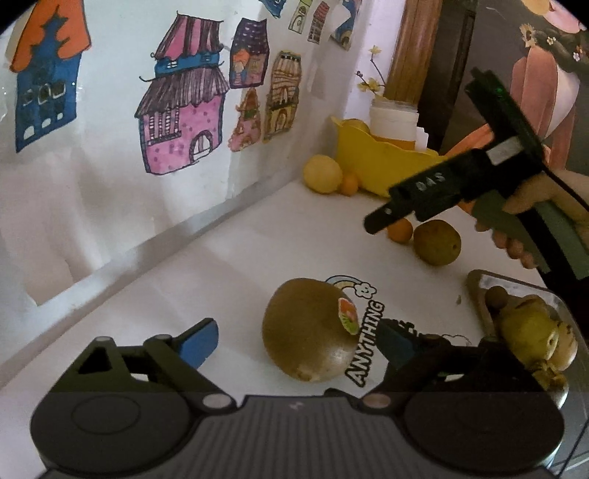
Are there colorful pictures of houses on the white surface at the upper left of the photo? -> Yes, colorful pictures of houses are displayed there.
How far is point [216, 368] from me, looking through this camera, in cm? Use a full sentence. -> Point [216, 368] has a depth from the camera of 14.6 cm.
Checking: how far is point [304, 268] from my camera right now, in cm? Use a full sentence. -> Point [304, 268] is at a depth of 24.3 cm.
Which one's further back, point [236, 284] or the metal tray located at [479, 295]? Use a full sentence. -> In this photo, of point [236, 284] and the metal tray located at [479, 295], the more distant one is the metal tray located at [479, 295].
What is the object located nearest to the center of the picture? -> It is a round, brownish-green fruit with a small sticker on it.
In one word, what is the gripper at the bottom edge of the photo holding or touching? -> Nothing
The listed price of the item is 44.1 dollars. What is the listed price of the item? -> The listed price of the item is 44.1 dollars.
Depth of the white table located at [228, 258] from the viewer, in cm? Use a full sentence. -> Looking through the camera, the white table located at [228, 258] is about 22.9 cm away.
